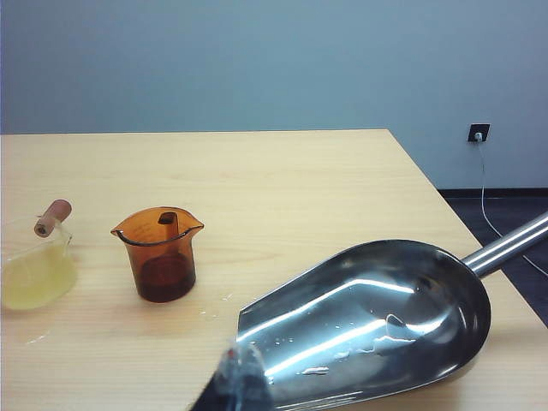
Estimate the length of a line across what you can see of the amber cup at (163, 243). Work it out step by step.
Actual size ≈ 8.1 cm
Endpoints: (148, 208), (186, 294)
Apparent size = √((186 - 148)² + (294 - 208)²) = 94 px
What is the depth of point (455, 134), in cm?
193.3
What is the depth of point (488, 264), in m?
0.277
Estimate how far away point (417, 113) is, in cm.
187.4
